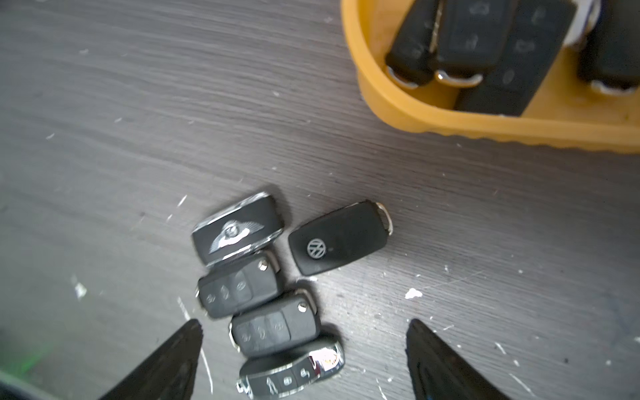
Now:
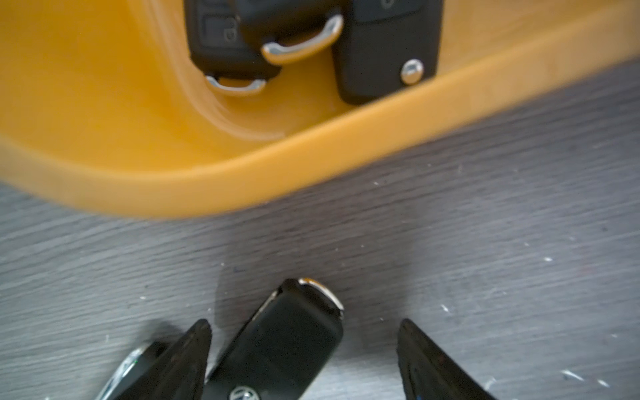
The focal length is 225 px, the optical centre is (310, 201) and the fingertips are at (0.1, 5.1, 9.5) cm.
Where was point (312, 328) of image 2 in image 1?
[374, 229]
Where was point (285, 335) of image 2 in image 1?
[358, 225]
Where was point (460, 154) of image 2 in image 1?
[500, 184]
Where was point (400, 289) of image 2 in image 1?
[425, 242]
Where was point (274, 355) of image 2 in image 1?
[347, 232]
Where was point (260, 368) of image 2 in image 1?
[335, 235]
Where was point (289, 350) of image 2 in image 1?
[355, 234]
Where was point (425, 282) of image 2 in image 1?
[442, 246]
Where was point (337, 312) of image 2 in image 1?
[388, 233]
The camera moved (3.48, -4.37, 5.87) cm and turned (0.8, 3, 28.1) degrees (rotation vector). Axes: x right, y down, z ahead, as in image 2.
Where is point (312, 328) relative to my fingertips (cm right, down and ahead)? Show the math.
In image 1: (374, 229)
Lens distortion: small
Corrected for the turn = (374, 229) rotated by (-0.8, -3, -28.1) degrees = (368, 201)
Parallax in y = 201 − 328 = -127 px
Pixels from centre = 201 − 201 = 0 px
Depth = (focal length × move down − pixels from centre × move ahead) / parallax = (225 × (-4.37) − 0 × 5.87) / (-127) = (-983.25 − 0) / (-127) = -983.25 / (-127) = 7.7 cm
Right of the camera ≈ 0.1 cm
Down from the camera ≈ 4.1 cm
From the fingertips = (right, down, depth) − fingertips = (0.1, 4.1, 7.7) − (0.1, 5.1, 9.5) = (0.0, -1.0, -1.8) cm
Between the fingers? maybe
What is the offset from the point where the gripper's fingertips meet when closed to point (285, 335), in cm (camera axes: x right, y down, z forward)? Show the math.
In image 1: (358, 225)
Lens distortion: small
Corrected for the turn = (358, 225) rotated by (-0.8, -3, -28.1) degrees = (353, 205)
Parallax in y = 205 − 335 = -130 px
Pixels from centre = 205 − 201 = 4 px
Depth = (focal length × move down − pixels from centre × move ahead) / parallax = (225 × (-4.37) − 4 × 5.87) / (-130) = (-983.25 − 23.48) / (-130) = -1006.73 / (-130) = 7.7 cm
Right of the camera ≈ -0.9 cm
Down from the camera ≈ 4.4 cm
From the fingertips = (right, down, depth) − fingertips = (-0.9, 4.4, 7.7) − (0.1, 5.1, 9.5) = (-1.0, -0.7, -1.8) cm
Between the fingers? maybe
